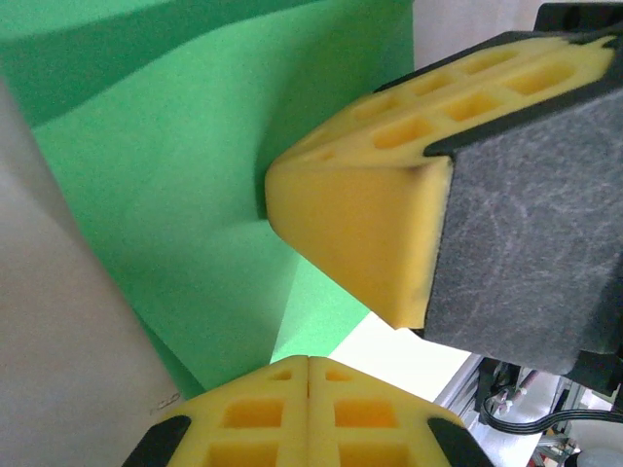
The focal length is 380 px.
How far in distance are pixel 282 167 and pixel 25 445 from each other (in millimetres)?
66

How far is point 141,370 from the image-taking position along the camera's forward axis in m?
0.076

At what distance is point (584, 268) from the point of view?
6.2 centimetres

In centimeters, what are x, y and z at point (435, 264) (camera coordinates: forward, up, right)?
(6.1, -0.4, 2.1)

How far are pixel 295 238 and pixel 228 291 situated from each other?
2.0 centimetres

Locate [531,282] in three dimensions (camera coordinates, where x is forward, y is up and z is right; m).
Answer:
(0.063, -0.008, 0.038)

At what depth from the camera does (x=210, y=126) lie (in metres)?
0.071

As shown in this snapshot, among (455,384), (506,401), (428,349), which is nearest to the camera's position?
(428,349)

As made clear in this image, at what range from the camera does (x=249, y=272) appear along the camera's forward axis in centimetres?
8.8

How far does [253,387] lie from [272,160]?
0.047m

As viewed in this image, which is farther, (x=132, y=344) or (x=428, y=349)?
(x=428, y=349)

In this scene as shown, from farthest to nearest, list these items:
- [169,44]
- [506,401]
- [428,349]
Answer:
[506,401] > [428,349] > [169,44]

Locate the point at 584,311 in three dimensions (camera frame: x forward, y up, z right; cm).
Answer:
(6.6, -1.3, 4.9)

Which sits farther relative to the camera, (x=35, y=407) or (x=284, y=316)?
(x=284, y=316)

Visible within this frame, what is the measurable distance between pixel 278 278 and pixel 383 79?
0.060 meters

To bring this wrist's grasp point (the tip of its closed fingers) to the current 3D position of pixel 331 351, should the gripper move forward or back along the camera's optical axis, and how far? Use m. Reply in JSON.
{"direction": "forward", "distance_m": 0.030}

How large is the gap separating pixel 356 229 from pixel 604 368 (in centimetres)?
31.3

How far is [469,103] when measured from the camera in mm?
68

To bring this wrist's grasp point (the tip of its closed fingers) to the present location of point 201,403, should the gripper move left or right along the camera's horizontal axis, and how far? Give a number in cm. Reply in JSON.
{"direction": "left", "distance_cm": 2.0}

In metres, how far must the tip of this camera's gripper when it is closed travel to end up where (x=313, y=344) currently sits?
0.021

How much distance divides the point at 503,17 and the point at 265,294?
0.454ft

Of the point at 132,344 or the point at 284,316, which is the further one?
the point at 284,316

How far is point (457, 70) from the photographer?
83 mm

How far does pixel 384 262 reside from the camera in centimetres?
6.4

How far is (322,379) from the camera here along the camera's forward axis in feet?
0.256

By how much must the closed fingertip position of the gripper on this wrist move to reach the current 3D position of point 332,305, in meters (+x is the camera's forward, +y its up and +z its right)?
(0.022, 0.014, 0.007)

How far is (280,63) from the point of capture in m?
0.078
